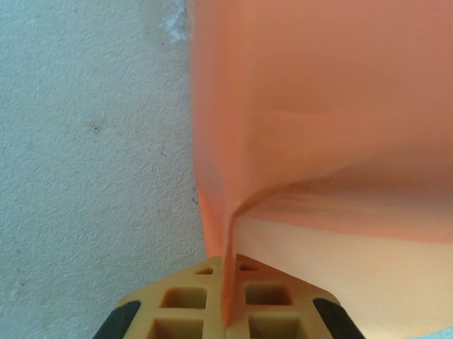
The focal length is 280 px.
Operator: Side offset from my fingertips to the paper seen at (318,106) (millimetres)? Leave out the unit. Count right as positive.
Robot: 37
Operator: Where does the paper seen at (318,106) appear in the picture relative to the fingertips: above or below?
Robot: above
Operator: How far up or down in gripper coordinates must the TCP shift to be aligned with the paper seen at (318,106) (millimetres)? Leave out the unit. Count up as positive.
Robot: 46
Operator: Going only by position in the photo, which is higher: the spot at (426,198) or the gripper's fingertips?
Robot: the spot at (426,198)
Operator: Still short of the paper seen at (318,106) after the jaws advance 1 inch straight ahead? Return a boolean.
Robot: true
